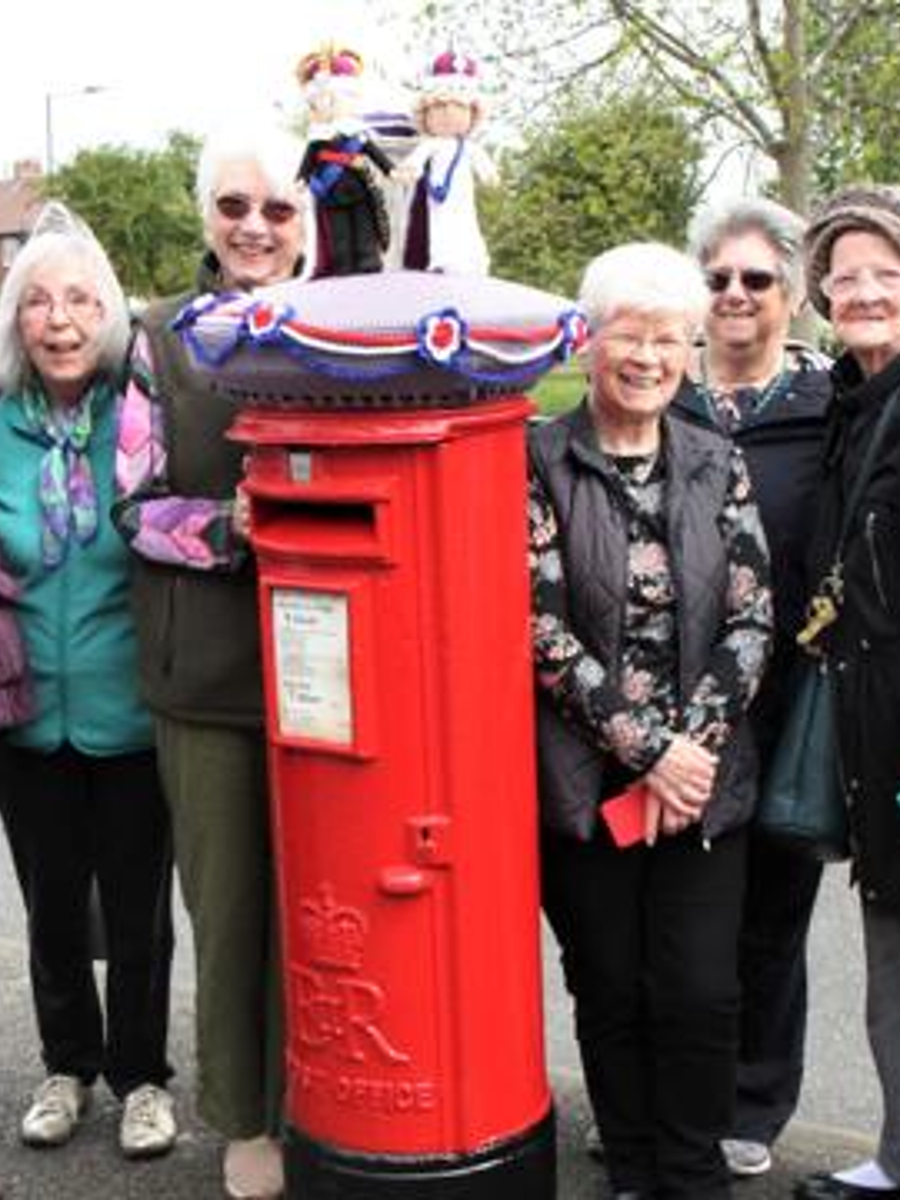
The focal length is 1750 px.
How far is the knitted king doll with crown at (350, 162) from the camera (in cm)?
287.1
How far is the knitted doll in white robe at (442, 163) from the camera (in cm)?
290.8
